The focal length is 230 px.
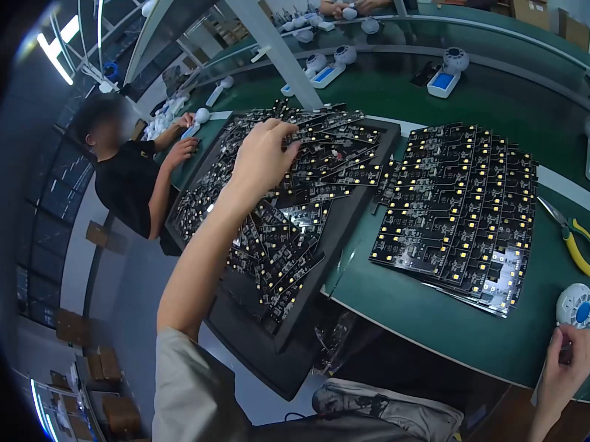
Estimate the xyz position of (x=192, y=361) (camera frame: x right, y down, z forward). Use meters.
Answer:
(-0.122, 0.155, 0.202)

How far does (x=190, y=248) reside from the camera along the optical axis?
27.3 centimetres

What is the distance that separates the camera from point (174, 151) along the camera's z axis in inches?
28.50

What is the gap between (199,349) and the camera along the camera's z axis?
0.223 metres

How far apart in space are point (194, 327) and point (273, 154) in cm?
24.9

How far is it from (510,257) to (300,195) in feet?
1.086

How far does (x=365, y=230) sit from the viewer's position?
0.325m

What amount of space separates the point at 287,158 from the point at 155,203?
2.077 ft

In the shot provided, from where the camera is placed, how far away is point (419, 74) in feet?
1.267

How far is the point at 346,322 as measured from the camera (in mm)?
507

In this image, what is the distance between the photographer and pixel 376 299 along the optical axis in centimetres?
27.8

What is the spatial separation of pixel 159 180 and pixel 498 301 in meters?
0.946

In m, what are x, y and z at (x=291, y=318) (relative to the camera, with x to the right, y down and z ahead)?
(-0.008, 0.141, 0.311)

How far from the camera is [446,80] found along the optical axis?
0.329 metres

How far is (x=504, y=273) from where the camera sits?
0.175 meters

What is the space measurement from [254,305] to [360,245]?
0.669 ft

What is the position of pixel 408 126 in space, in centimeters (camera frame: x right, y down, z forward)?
(19.7, -17.3, 34.5)

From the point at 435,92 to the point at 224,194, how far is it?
1.422 feet
